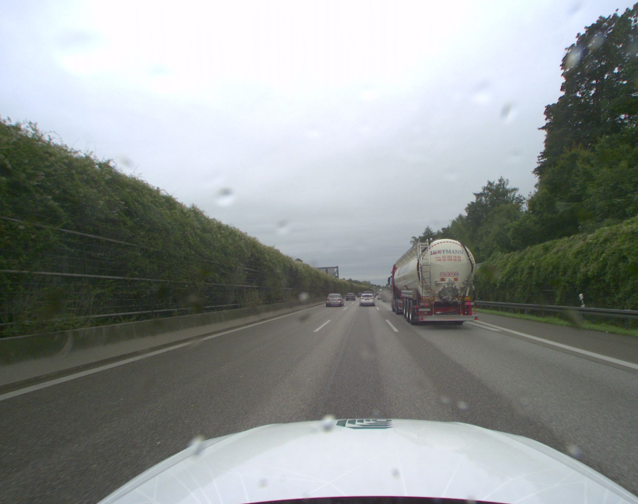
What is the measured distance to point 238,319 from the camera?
16686 mm

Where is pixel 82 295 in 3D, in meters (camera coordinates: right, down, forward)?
(-5.73, 1.12, 9.01)

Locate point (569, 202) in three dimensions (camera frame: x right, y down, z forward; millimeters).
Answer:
(15273, -2976, 19341)

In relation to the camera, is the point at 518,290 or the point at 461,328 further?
the point at 518,290

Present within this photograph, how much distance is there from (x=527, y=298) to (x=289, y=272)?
18.5 m

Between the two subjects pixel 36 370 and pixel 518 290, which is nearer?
pixel 36 370

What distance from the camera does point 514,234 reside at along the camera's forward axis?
74.8ft

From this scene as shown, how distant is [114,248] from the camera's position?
10163 mm

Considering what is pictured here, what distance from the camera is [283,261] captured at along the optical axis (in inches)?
1111

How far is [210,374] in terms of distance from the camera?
656cm

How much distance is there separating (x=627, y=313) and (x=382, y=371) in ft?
35.8

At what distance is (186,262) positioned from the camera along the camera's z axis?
44.0 feet

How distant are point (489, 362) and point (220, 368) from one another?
5.63 meters

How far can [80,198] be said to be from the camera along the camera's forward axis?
868 cm

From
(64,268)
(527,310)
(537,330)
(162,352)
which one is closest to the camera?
(64,268)

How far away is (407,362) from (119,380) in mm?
5518

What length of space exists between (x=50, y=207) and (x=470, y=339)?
1116 cm

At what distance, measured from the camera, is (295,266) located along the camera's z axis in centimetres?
3226

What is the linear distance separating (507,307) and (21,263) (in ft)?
90.0

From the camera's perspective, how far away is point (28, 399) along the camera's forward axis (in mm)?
5457

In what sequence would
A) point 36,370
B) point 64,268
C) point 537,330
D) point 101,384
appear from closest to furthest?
1. point 101,384
2. point 36,370
3. point 64,268
4. point 537,330

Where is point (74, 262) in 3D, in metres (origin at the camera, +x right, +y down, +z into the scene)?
(-5.87, 0.33, 9.05)
